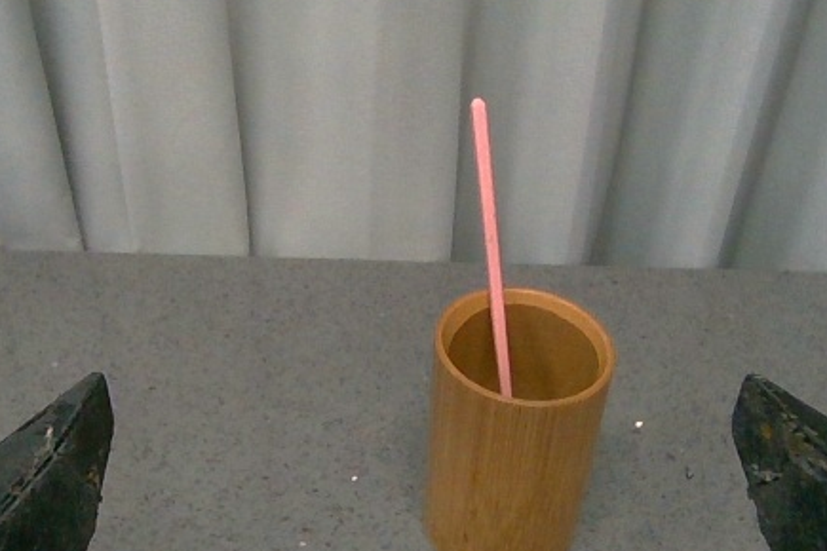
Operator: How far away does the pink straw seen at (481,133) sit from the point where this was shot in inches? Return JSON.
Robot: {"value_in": 14.3}
